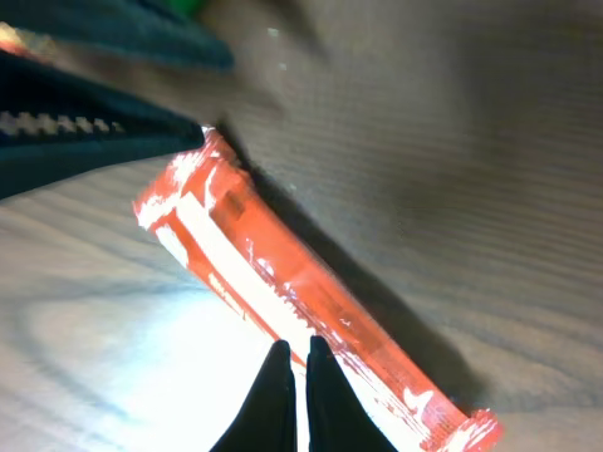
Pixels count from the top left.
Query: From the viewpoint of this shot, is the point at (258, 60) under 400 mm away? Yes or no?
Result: yes
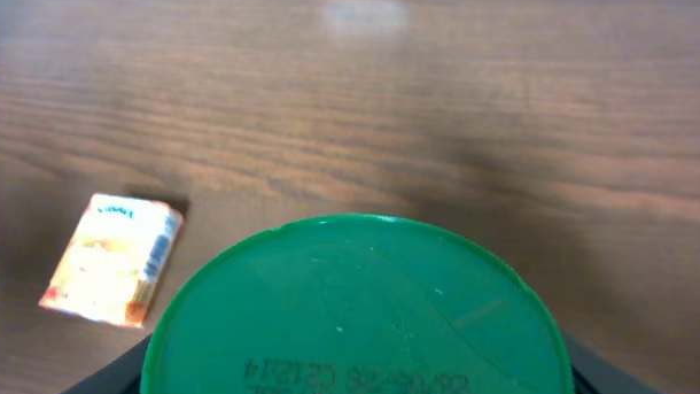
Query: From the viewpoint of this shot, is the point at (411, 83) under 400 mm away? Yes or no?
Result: yes
